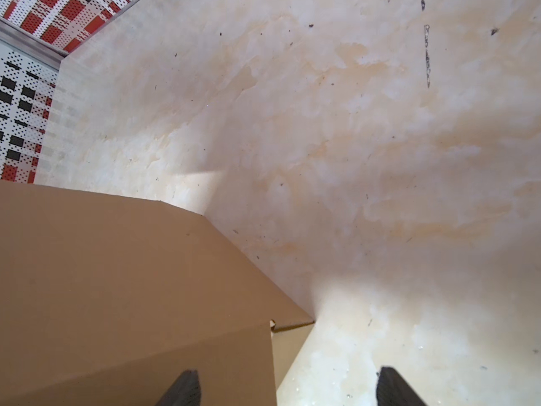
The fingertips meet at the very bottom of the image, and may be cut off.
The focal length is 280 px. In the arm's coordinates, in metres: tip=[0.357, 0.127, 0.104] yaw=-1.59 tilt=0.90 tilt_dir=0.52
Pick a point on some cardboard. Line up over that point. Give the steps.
Cardboard: pixel (53, 299)
Spot straight below the gripper: (367, 354)
Offset right in the picture ≈ -0.071 m
Offset up in the picture ≈ 0.029 m
Picture right, in the arm's axes = (cos(yaw), sin(yaw)) = (cos(-1.59), sin(-1.59)) = (-0.019, -1.000)
Picture up, in the arm's axes = (-sin(yaw), cos(yaw)) = (1.000, -0.019)
Move = offset right × picture right + offset up × picture up = -0.071 × (-0.019, -1.000) + 0.029 × (1.000, -0.019) = (0.030, 0.070) m
Goal = tip + move = (0.357, 0.127) + (0.030, 0.070) = (0.387, 0.197) m
Distance to move = √(0.030² + 0.070²) = 0.076 m
Lined up before the move (within 0.02 m)? 0.076 ≥ 0.02, so no
